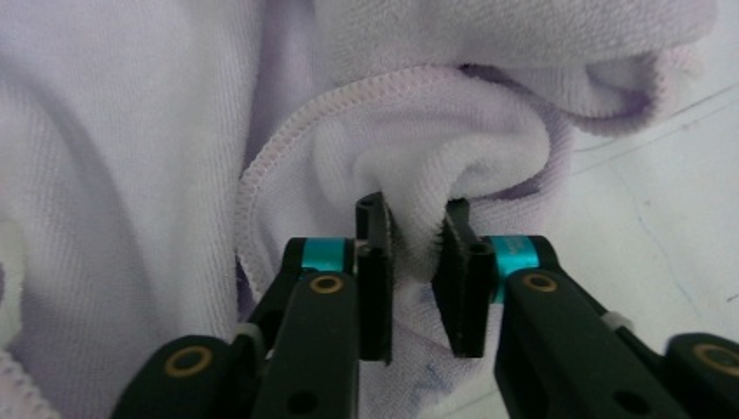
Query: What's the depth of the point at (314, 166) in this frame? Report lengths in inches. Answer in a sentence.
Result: In camera coordinates, the point at (314, 166) has a depth of 4.3 in.
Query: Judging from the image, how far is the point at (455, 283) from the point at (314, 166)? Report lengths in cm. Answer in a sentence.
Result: The straight-line distance between the point at (455, 283) and the point at (314, 166) is 5.3 cm.
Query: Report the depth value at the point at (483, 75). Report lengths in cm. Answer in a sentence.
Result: The camera sees the point at (483, 75) at a depth of 10.0 cm.
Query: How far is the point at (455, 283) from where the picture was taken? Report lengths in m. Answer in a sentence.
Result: The estimated depth of the point at (455, 283) from the camera is 0.080 m.
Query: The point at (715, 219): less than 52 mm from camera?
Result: No
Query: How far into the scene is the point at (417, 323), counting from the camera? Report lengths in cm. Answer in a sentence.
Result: From where the picture was taken, the point at (417, 323) is about 9.5 cm away.
